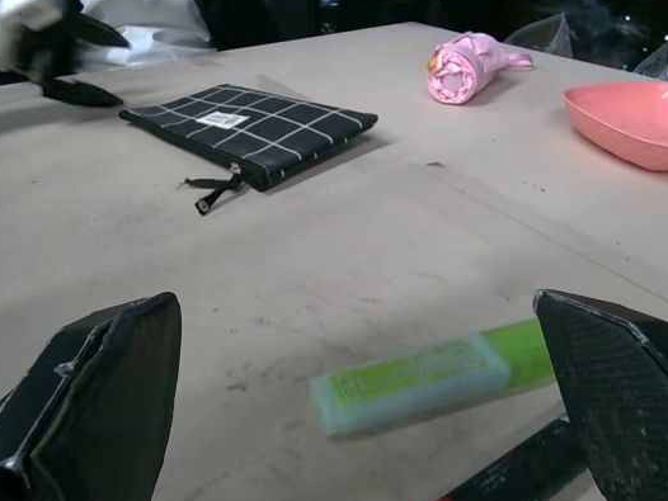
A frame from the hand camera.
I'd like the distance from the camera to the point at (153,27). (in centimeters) Close to 91.4 centimeters.
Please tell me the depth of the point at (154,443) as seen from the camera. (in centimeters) Depth: 8.0 centimeters.
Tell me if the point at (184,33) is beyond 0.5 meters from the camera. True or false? true
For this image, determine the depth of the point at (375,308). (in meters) Depth: 0.253 meters.
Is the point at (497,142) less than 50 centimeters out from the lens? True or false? true
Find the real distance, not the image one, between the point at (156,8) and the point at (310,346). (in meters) About 0.886 meters apart.
